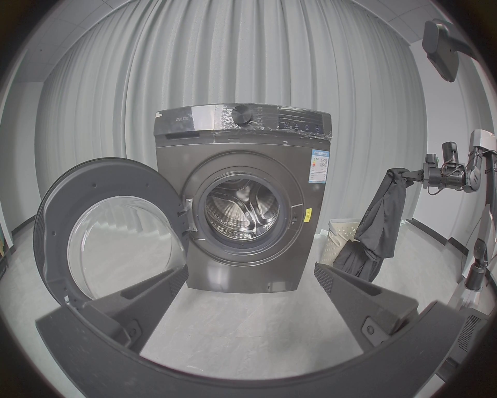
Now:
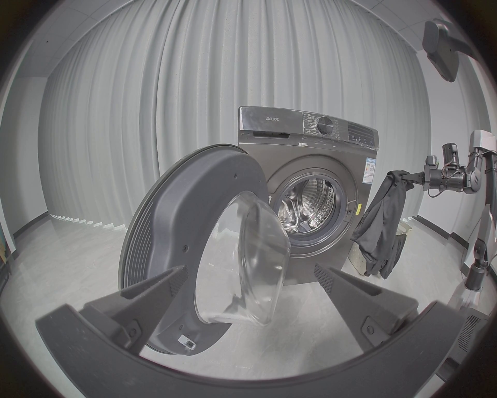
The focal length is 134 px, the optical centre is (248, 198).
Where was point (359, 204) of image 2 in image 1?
[309, 209]
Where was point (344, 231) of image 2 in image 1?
[291, 241]
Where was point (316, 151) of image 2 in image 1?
[233, 146]
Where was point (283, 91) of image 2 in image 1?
[243, 87]
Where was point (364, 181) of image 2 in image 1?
[312, 180]
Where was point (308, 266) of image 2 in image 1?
[253, 276]
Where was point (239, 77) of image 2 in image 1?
[198, 78]
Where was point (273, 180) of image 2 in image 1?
[191, 183]
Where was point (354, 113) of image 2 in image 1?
[329, 105]
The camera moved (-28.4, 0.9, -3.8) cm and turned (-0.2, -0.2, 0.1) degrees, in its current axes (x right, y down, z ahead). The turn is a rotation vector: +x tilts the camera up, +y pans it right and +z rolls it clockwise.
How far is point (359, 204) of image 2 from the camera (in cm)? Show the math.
Same point in image 1: (309, 209)
Lens distortion: too large to triangulate
Depth ≈ 50.1 cm
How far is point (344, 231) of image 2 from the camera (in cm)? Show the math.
Same point in image 1: (291, 241)
Lens distortion: too large to triangulate
Depth ≈ 55.1 cm
